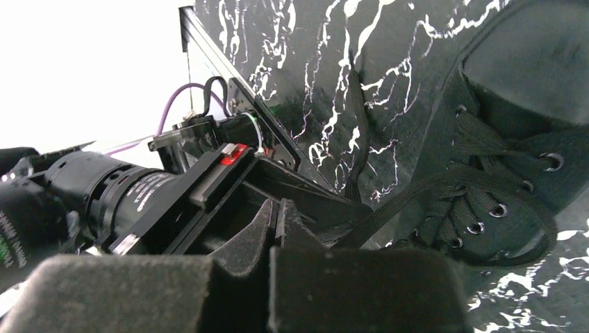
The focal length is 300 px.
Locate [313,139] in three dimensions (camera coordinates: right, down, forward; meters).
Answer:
(0.022, -0.036, 0.358)

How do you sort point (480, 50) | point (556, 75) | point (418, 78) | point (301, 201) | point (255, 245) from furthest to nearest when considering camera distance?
point (418, 78) → point (301, 201) → point (480, 50) → point (556, 75) → point (255, 245)

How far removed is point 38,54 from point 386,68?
568 mm

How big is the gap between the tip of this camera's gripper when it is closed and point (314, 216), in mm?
33

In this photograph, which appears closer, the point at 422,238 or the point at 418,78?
the point at 422,238

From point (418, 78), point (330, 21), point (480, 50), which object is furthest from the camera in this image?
point (330, 21)

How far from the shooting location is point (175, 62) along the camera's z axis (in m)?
0.644

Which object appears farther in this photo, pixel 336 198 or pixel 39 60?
pixel 39 60

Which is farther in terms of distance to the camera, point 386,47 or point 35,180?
point 386,47

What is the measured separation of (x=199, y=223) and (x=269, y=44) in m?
0.281

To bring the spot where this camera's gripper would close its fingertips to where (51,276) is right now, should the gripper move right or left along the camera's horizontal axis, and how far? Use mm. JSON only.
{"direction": "left", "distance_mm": 18}

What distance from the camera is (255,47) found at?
0.399 metres

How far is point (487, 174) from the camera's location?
15.1 centimetres

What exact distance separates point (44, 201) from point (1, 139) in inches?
22.51

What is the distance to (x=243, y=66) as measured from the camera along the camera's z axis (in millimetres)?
446

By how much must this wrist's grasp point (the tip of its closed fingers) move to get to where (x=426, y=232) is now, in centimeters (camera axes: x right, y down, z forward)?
(8.8, 2.1, 3.4)

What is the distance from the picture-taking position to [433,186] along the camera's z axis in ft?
0.583

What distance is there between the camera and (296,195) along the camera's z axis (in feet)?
0.609

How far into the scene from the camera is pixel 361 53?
0.836 feet

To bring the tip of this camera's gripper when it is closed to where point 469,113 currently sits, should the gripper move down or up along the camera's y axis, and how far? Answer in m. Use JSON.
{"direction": "up", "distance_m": 0.047}

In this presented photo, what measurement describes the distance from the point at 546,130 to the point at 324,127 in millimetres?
219

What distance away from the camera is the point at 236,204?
17.3 cm

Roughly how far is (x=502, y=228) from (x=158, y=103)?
0.712 m

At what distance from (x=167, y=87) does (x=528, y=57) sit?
688mm

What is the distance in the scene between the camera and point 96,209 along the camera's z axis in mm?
178

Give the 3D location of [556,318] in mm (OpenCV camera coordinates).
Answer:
(171, 98, 195)

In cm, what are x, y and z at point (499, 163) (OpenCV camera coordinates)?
(9.9, -0.3, 14.5)
